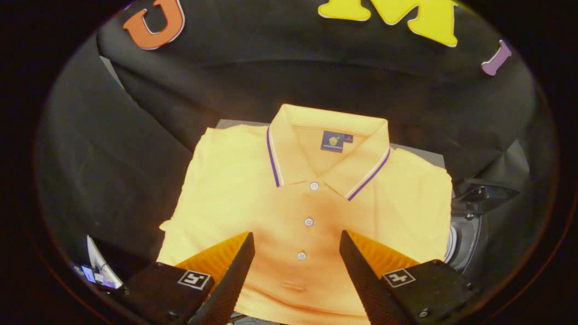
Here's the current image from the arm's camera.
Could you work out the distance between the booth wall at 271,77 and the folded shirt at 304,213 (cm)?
50.5
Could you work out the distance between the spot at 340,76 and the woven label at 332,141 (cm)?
38.3
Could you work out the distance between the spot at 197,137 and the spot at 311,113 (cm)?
80.3
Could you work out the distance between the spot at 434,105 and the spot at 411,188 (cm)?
56.7
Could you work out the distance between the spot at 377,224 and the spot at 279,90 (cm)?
54.6
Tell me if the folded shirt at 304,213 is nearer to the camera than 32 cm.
Yes.
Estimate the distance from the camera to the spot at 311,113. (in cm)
21.3
